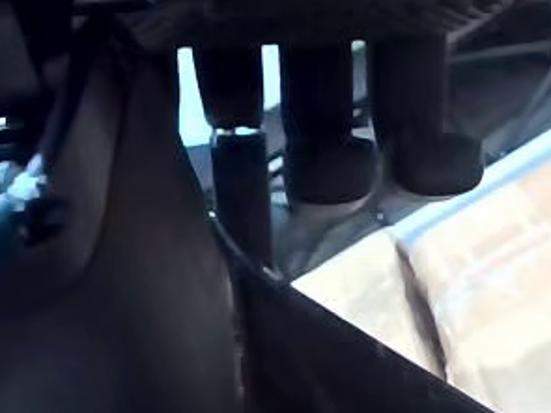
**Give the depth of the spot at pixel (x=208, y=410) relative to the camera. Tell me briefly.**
It's roughly 9 cm from the lens.

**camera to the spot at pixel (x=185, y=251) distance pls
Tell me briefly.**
About 8 cm.

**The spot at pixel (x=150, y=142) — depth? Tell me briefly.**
Estimated at 8 cm.

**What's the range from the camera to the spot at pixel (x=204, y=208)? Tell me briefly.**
About 9 cm from the camera.

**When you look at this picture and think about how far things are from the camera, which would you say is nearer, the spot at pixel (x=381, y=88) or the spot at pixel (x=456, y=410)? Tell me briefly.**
The spot at pixel (x=456, y=410) is nearer.

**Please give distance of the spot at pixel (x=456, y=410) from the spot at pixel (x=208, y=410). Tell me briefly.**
Roughly 3 cm.

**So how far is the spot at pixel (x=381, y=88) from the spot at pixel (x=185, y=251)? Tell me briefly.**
Approximately 6 cm.

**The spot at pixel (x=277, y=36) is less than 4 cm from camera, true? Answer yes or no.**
no

